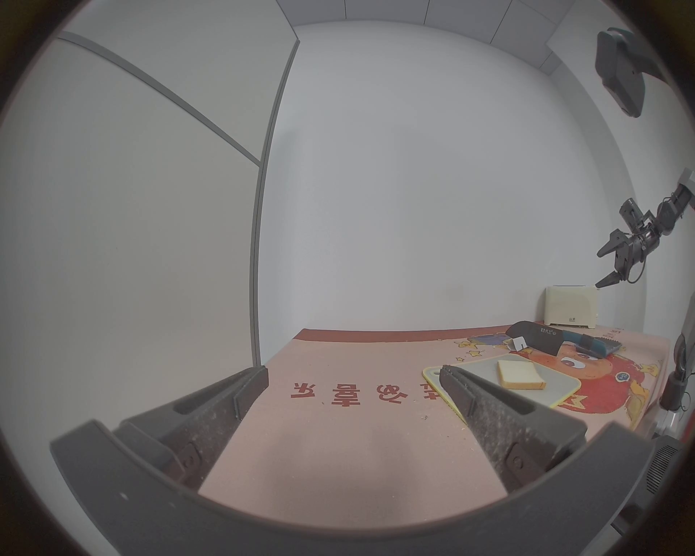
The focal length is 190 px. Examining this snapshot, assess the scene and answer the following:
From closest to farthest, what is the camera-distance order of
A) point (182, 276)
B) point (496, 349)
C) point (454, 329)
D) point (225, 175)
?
point (182, 276), point (225, 175), point (496, 349), point (454, 329)

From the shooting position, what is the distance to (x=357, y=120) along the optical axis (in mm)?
641

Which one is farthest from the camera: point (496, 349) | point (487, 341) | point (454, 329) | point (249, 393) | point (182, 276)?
point (454, 329)

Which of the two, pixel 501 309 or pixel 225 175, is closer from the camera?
pixel 225 175

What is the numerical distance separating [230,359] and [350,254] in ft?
1.565

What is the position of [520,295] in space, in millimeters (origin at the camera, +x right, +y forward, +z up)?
(722, 618, -69)

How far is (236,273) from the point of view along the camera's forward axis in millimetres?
292

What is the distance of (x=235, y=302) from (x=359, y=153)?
26.40 inches

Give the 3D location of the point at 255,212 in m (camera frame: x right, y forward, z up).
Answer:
(-0.178, 0.330, 0.128)

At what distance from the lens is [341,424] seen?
0.195 m

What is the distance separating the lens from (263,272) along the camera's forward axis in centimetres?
64.9

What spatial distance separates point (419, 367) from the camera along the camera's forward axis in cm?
34.3

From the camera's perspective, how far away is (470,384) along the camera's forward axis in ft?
0.228

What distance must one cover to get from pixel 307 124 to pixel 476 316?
1029mm

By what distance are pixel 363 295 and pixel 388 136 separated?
0.639m

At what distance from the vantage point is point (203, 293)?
0.227 m

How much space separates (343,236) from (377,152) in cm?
36.0

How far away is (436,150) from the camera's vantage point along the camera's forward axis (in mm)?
631

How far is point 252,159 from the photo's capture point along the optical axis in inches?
11.99

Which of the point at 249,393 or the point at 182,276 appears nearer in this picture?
the point at 249,393

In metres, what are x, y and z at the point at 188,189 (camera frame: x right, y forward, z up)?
(-0.214, 0.192, 0.120)

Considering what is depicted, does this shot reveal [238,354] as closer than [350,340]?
Yes
